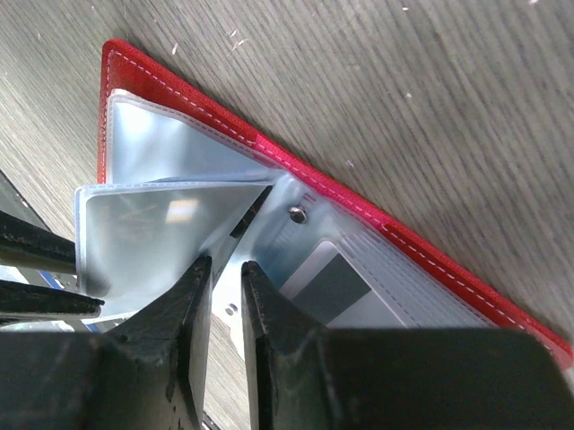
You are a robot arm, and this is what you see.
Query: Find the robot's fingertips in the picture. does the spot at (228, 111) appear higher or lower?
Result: The spot at (228, 111) is higher in the picture.
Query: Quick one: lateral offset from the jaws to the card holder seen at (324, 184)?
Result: Probably 2.9 cm right.
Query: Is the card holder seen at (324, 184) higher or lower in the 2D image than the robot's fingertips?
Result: The card holder seen at (324, 184) is higher in the 2D image.
